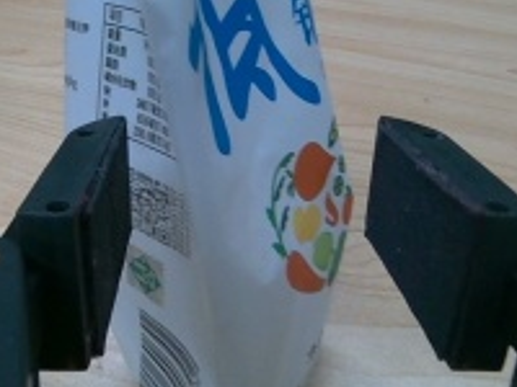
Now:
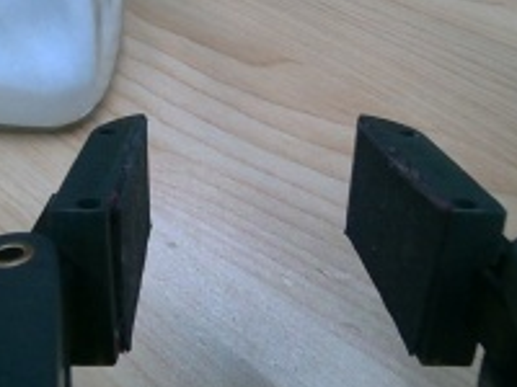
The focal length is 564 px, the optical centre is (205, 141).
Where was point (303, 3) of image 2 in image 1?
[0, 122]
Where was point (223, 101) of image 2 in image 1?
out of view
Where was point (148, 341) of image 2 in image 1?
out of view
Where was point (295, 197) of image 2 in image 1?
out of view
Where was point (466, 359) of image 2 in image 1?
on the gripper
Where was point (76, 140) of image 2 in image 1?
out of view
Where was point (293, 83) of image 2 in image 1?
out of view
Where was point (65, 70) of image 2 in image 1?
out of view
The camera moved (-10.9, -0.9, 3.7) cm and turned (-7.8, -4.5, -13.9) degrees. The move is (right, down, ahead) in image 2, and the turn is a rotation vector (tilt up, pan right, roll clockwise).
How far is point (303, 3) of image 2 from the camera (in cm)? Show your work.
Same point in image 1: (0, 122)
Lens distortion: small
With the camera's turn undone = (0, 122) rotated by (7.8, 4.5, 13.9) degrees = (65, 3)
Disparity in x = 65 - 303 = -238 px
Pixels from centre = 65 - 205 = -140 px
Depth = (focal length · move right - pixels from centre · move ahead) / disparity = (564 · (-10.9) - (-140) · 3.7) / (-238) = (-6147.6 - (-518)) / (-238) = -5629.6 / (-238) = 23.7 cm
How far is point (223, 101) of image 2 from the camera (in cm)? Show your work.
Same point in image 1: out of view, so can't triangulate
Depth by eye ≈ 19.2 cm
